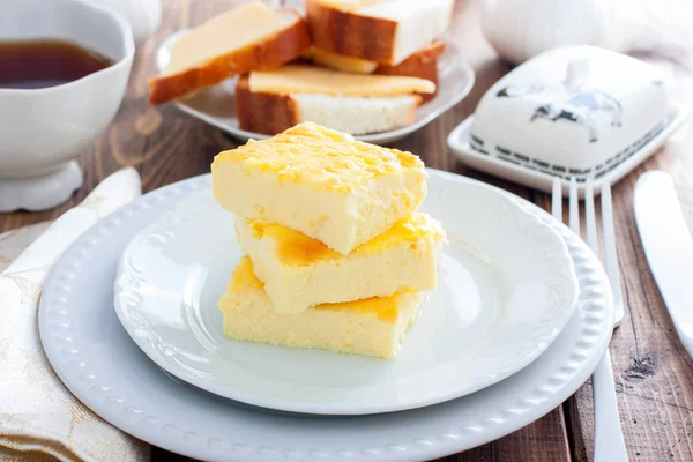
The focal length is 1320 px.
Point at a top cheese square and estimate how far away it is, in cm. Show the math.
Position in the image: (320, 185)
Edge pixels: (211, 173), (424, 194)
Size in the image = √((424 − 211)² + (194 − 173)²) = 214 px
Real size ≈ 9.5 cm
Distance from the camera = focal length × real size / size in the image = 1320 × 9.5 / 214 = 58.6 cm
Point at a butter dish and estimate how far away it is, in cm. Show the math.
Position in the image: (568, 120)
Edge pixels: (448, 143), (679, 106)
Size in the image = √((679 − 448)² + (143 − 106)²) = 234 px
Real size ≈ 13.9 cm
Distance from the camera = focal length × real size / size in the image = 1320 × 13.9 / 234 = 78.4 cm
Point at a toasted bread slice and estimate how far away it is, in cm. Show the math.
Position in the image: (335, 83)
Edge pixels: (250, 79), (434, 88)
Size in the image = √((434 − 250)² + (88 − 79)²) = 184 px
Real size ≈ 11.5 cm
Distance from the camera = focal length × real size / size in the image = 1320 × 11.5 / 184 = 82.5 cm
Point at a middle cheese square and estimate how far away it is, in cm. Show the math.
Position in the image: (337, 273)
Edge pixels: (254, 266), (437, 259)
Size in the image = √((437 − 254)² + (266 − 259)²) = 183 px
Real size ≈ 8.1 cm
Distance from the camera = focal length × real size / size in the image = 1320 × 8.1 / 183 = 58.4 cm
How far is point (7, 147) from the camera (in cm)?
70.2
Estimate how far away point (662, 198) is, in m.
0.73
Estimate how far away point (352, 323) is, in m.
0.58
